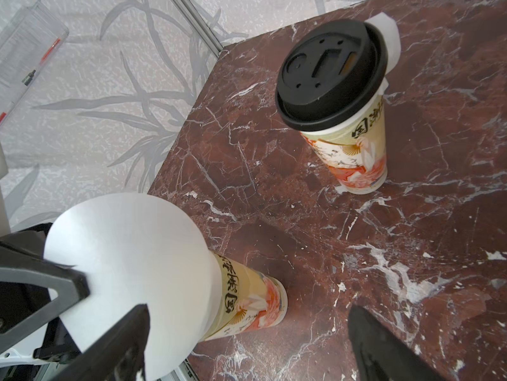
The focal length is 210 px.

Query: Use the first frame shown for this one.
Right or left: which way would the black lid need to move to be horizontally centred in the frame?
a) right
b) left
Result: b)
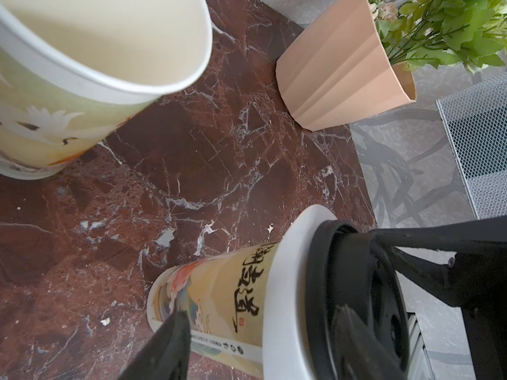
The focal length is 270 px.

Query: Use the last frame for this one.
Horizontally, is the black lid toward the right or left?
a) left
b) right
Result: b)
